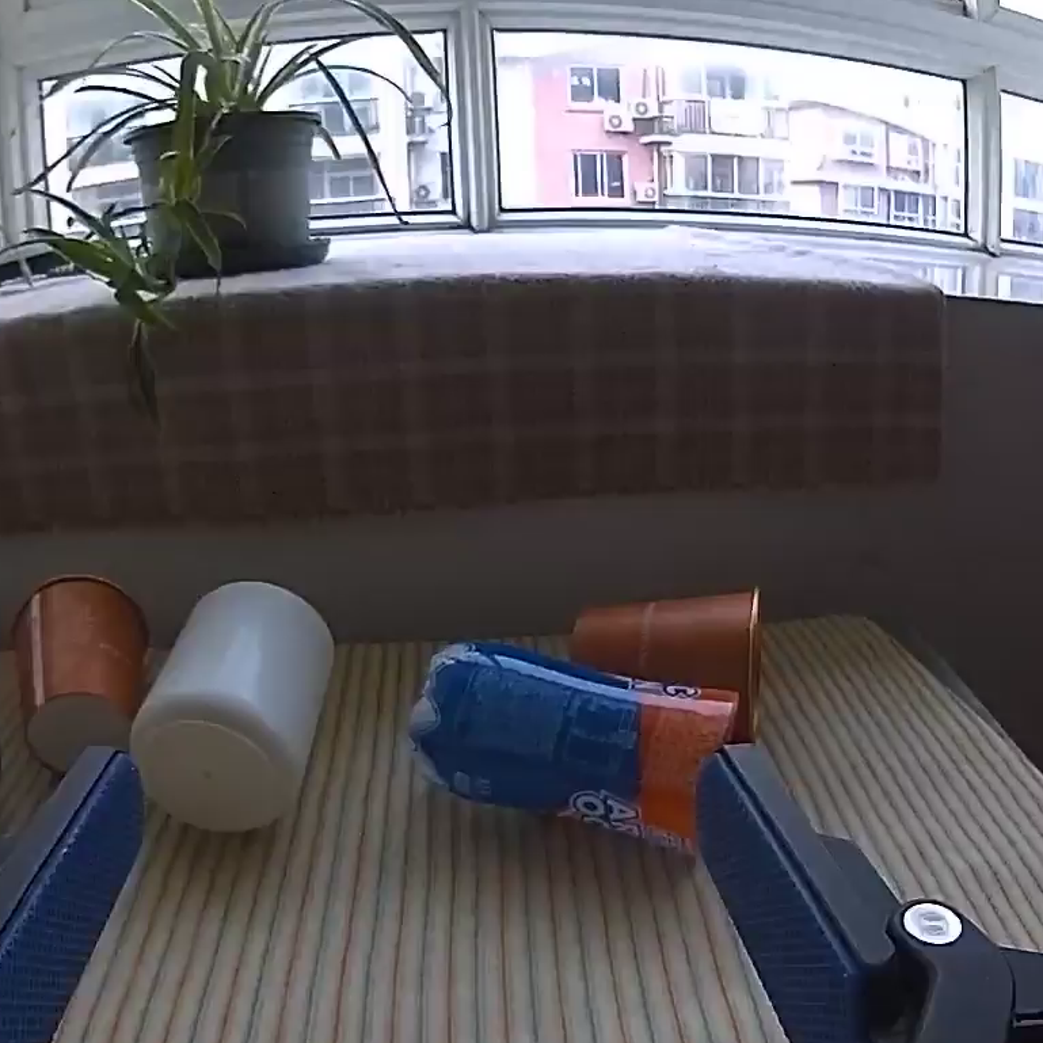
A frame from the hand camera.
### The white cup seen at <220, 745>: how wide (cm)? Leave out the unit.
6.5

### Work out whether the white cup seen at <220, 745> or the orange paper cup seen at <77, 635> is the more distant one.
orange paper cup

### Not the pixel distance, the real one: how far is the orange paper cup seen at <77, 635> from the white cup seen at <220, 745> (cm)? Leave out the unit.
10.7

